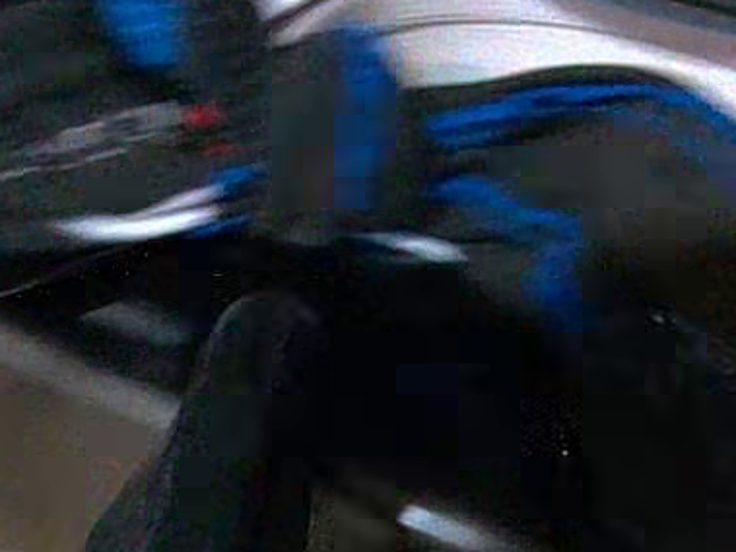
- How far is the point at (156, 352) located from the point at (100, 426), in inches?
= 0.6
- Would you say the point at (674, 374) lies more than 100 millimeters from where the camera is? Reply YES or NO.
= NO
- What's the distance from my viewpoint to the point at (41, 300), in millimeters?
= 128
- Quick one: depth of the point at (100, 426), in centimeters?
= 12.5
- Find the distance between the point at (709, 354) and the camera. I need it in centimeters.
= 7.9
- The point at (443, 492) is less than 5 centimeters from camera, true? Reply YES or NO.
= NO
